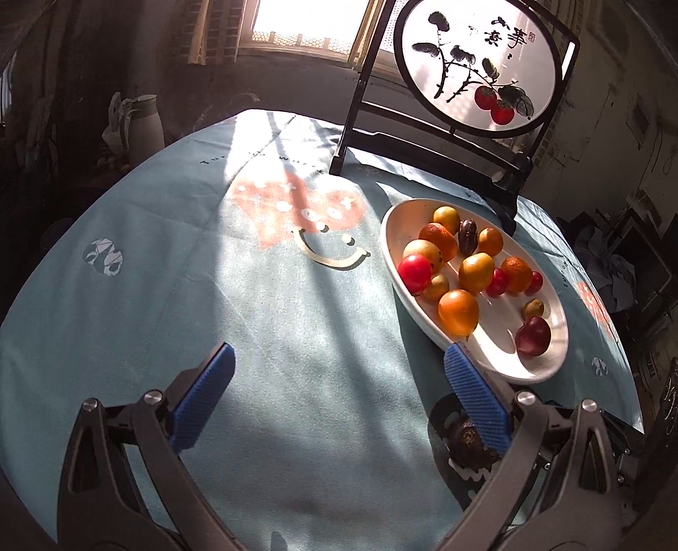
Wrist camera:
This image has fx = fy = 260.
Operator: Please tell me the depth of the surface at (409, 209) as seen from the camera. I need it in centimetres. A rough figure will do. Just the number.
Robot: 29
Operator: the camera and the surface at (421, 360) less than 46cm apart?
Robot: Yes
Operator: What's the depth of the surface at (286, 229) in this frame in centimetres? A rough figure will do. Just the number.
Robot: 24
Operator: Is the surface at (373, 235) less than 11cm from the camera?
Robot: No
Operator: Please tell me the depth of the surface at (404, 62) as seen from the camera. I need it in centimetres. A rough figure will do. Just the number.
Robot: 32
